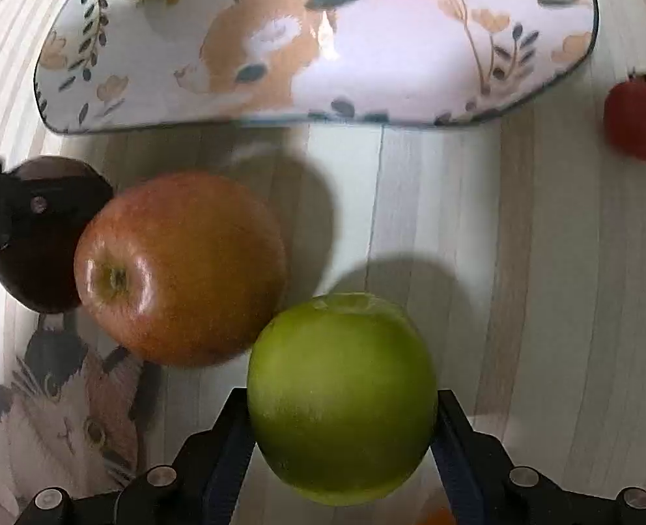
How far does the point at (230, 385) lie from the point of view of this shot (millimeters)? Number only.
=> 147
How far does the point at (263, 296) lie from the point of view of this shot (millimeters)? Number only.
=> 112
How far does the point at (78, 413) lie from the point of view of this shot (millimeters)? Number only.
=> 167
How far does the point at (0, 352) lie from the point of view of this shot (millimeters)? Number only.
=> 189
